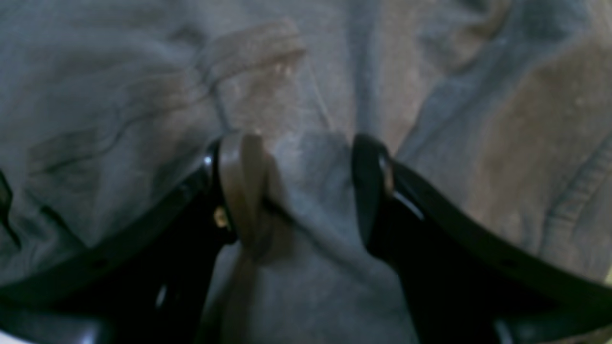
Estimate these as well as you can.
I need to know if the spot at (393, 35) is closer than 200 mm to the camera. Yes
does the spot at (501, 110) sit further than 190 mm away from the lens No
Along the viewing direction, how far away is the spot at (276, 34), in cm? 11.0 cm
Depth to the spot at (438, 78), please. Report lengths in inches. 4.2 in
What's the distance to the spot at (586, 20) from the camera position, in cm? 10.5 cm
